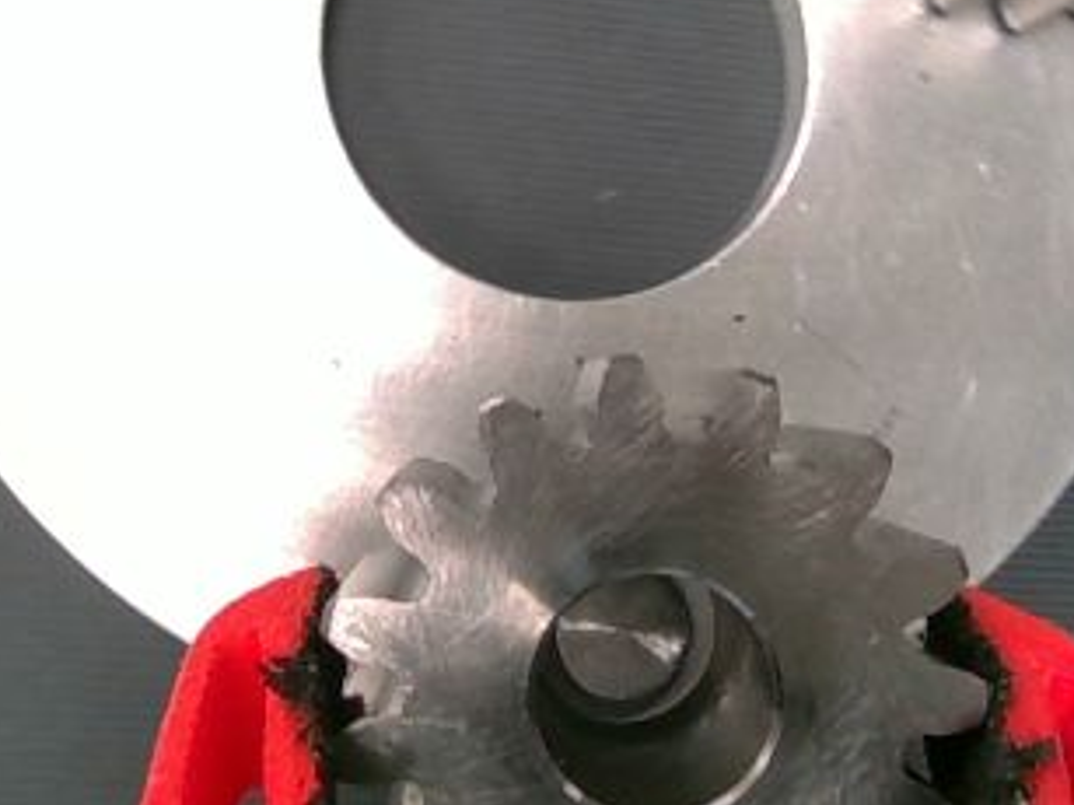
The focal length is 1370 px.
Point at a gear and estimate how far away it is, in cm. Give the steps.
Pixel: (659, 701)
Opposite edges: (353, 725), (944, 667)
Size in pixels = sqrt((944 - 353)^2 + (725 - 667)^2) = 594 px
Real size ≈ 3.6 cm
Distance = focal length * real size / size in pixels = 1370 * 3.6 / 594 = 8.3 cm
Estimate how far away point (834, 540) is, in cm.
8.4
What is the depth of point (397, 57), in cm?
14.2
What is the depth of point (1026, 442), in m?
0.146
